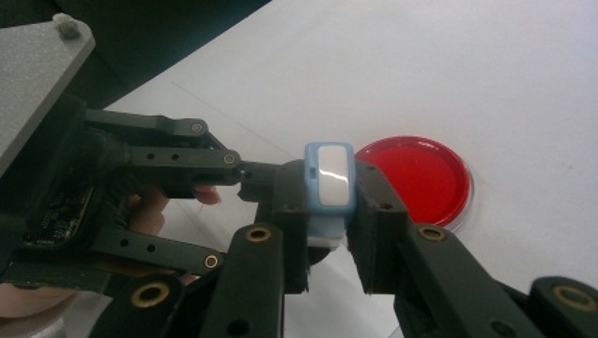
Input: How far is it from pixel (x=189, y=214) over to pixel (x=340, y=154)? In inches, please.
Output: 7.2 in.
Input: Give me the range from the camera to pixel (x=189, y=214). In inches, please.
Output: 9.5 in.
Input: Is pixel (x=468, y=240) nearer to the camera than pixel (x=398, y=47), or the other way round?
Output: Pixel (x=468, y=240).
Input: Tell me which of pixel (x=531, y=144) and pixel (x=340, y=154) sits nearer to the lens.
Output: Pixel (x=340, y=154).
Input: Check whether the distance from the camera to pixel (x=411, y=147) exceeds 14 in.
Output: No.
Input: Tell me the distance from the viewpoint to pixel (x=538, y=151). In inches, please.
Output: 7.4 in.
